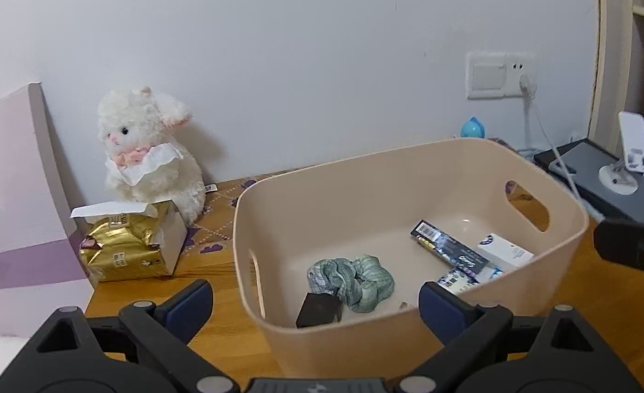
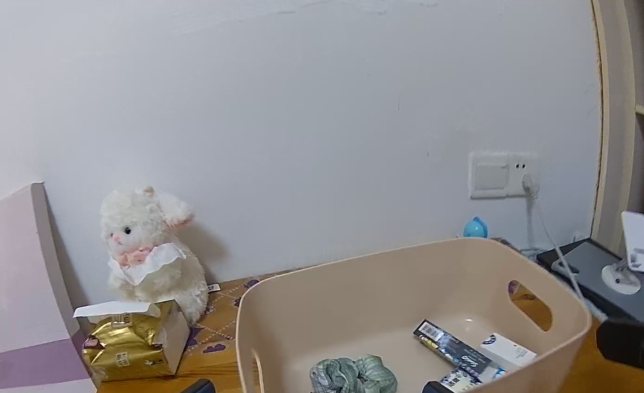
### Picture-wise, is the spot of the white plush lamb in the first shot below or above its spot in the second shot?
above

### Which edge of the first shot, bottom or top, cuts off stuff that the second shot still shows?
top

